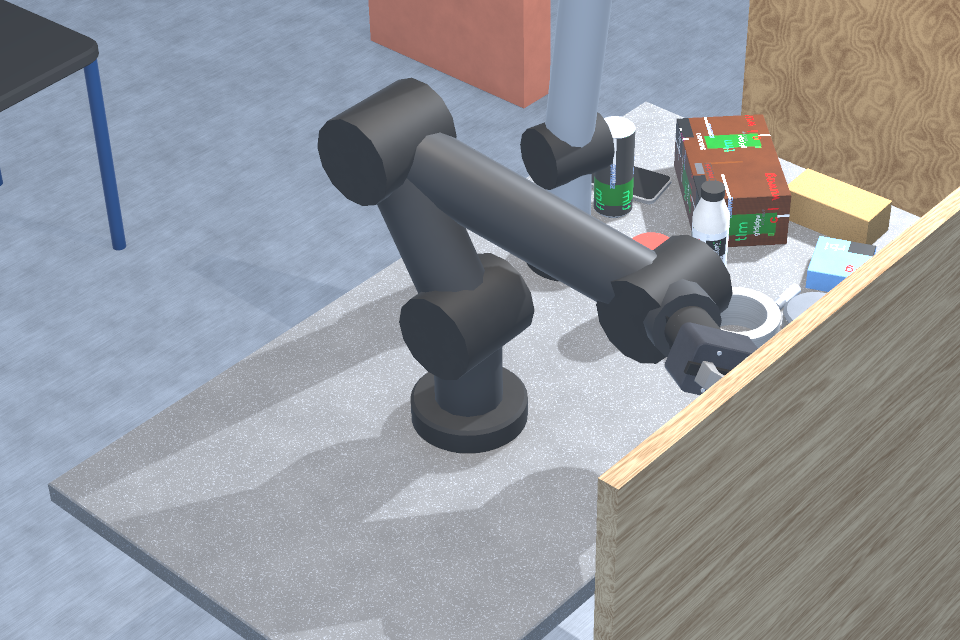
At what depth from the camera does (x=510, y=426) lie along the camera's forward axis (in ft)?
7.312

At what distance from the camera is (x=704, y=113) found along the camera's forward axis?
4.253m

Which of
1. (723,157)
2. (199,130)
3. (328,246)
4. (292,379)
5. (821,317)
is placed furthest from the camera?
(199,130)

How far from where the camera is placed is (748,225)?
2533mm

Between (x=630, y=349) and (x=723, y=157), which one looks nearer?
(x=630, y=349)

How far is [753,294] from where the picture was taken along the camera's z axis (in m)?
2.389

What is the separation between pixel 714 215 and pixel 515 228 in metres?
0.403

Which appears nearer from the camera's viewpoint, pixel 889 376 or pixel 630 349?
pixel 889 376

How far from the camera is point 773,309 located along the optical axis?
2364 mm

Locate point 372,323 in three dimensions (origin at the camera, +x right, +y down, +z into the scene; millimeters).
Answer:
(-136, 4, 2434)

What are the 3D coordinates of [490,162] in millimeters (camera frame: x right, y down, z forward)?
(12, -174, 2124)

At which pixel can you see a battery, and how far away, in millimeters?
(787, 295), 2443 millimeters

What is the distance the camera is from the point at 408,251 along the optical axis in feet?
7.023

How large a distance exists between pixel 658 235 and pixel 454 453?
15.70 inches

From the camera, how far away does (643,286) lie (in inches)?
82.29

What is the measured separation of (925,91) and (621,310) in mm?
930

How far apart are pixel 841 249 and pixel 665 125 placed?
0.410 metres

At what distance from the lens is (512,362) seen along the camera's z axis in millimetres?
2366
